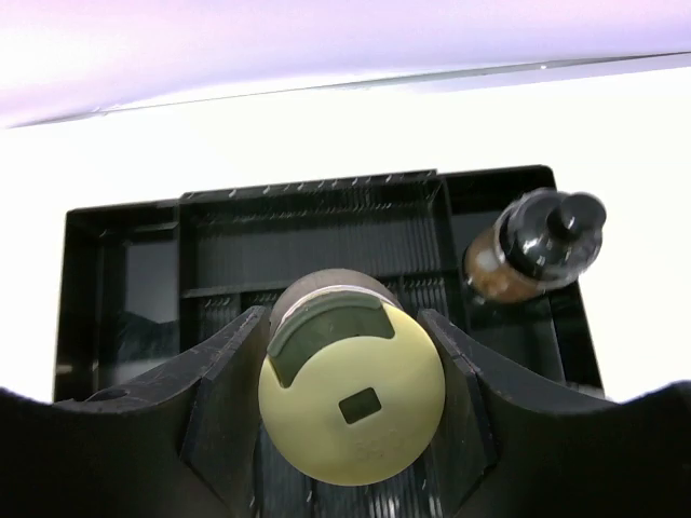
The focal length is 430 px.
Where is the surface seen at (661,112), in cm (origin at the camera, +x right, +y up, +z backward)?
(31.0, 14.0, -40.7)

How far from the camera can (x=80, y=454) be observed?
5.2cm

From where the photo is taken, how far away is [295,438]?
10.0cm

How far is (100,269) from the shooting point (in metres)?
0.359

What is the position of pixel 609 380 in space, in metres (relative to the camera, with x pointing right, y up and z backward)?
(0.219, -0.101, -0.344)

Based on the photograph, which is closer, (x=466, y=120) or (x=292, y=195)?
(x=292, y=195)

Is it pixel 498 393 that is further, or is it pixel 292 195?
pixel 292 195

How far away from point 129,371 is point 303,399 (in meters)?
0.298

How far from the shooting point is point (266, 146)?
1.311ft

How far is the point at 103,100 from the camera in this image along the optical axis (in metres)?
0.410

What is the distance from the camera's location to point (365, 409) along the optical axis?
0.324ft

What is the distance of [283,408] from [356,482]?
1.00 inches

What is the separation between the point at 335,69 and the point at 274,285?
0.752 ft

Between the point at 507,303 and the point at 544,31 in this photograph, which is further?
the point at 544,31

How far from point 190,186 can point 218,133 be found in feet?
0.192

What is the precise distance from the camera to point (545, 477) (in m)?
0.055

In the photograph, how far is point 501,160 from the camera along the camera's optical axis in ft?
1.296

